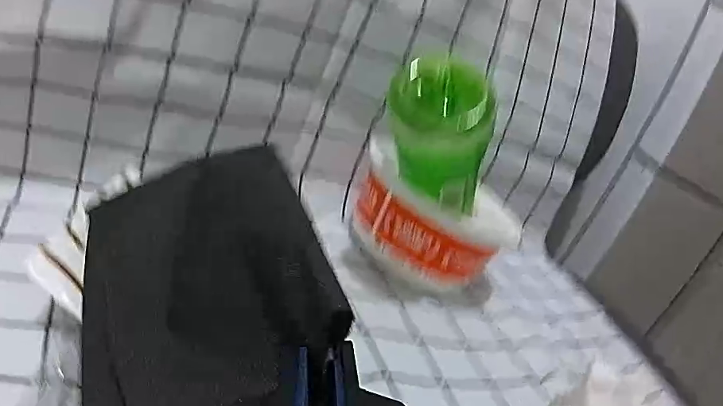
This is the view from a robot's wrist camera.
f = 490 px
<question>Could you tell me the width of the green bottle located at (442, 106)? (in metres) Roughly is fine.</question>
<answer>Best guess: 0.06 m.</answer>
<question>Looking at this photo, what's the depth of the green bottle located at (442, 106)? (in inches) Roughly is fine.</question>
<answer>Maybe 11 in.</answer>
